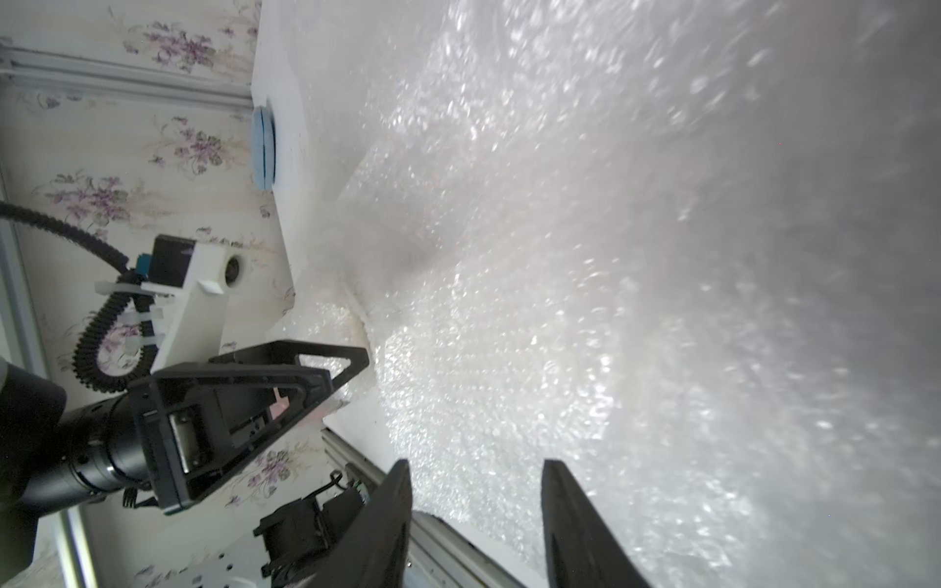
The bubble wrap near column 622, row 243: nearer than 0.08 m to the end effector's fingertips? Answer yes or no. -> no
